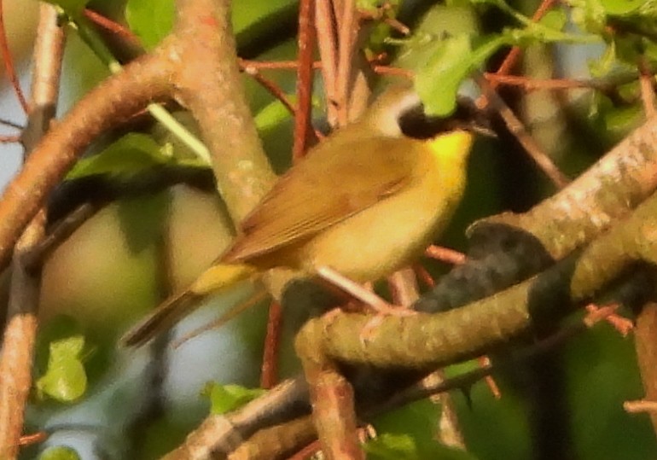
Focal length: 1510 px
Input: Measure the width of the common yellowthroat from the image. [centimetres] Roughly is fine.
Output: 4 cm
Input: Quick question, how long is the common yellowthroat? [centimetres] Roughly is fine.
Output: I'd say 12 cm.
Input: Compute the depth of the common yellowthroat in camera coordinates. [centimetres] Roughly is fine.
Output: About 42 cm from the camera.
